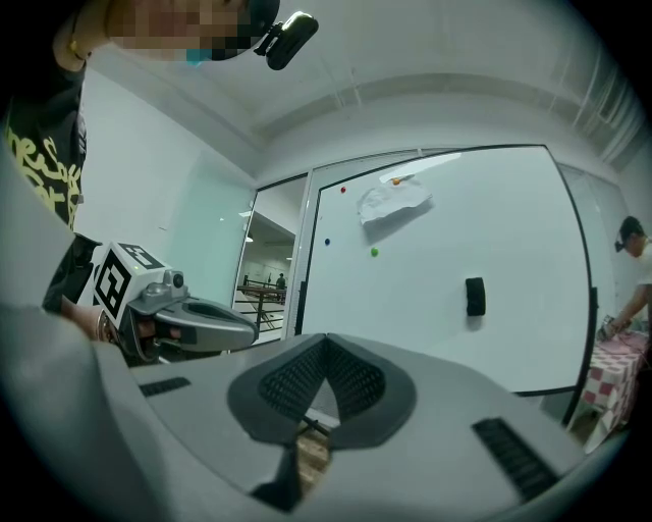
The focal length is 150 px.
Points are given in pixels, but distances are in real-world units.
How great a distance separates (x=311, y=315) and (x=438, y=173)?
31.65 inches

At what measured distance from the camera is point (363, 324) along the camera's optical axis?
504 mm

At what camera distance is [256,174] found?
2.02 m

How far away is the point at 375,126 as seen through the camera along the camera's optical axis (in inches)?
54.28

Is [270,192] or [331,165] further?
[270,192]

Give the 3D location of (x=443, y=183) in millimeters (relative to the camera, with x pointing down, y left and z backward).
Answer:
(-284, -456, -470)

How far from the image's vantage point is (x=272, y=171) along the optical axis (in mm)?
1971

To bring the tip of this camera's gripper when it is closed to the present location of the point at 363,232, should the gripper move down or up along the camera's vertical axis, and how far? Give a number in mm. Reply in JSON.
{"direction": "up", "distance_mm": 154}

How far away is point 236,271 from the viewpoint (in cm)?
159.4

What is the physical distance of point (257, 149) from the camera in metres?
2.05

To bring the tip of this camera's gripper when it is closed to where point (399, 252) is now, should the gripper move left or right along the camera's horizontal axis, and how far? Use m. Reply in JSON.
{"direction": "right", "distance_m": 0.271}

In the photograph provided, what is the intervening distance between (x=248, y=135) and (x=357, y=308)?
2.81m

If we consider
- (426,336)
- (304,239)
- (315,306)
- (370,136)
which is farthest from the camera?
(370,136)

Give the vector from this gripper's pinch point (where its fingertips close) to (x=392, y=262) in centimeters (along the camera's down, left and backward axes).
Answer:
(-3.3, -24.6, -40.9)

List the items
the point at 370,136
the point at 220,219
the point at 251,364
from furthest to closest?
1. the point at 220,219
2. the point at 370,136
3. the point at 251,364

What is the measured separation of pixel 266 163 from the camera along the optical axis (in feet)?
7.01

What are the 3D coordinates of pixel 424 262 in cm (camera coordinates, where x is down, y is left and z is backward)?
(1.8, -32.2, -44.8)

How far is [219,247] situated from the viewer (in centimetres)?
149.1

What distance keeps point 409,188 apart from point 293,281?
847 millimetres

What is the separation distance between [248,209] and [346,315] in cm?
187.8

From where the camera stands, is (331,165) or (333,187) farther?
(331,165)

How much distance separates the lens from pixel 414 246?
19.07 inches

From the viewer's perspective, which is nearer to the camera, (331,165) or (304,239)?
(304,239)

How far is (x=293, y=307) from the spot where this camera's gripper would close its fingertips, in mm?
876

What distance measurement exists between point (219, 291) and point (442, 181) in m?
1.94

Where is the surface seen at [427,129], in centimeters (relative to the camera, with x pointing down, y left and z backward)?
(-116.4, -93.8, -101.0)

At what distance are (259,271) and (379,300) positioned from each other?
1.78 m
